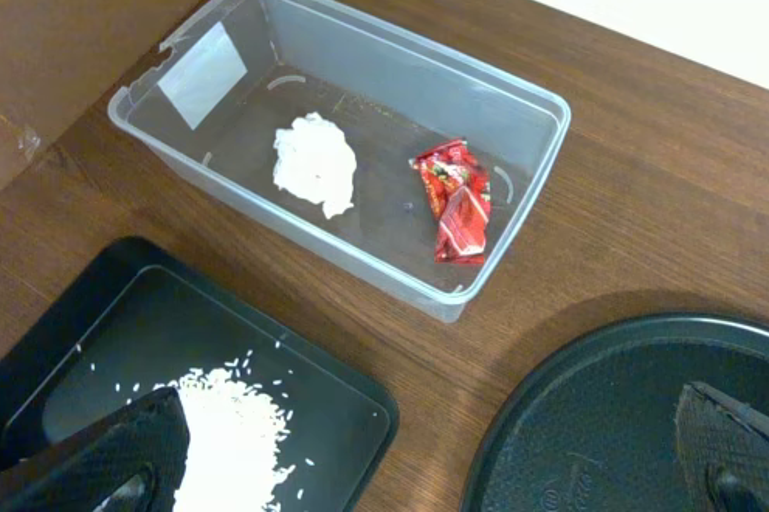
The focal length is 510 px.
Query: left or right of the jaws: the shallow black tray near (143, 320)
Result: Left.
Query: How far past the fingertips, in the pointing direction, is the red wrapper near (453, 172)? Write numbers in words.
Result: Thirty-four centimetres.
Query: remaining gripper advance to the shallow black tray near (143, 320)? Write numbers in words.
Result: Twenty-six centimetres.
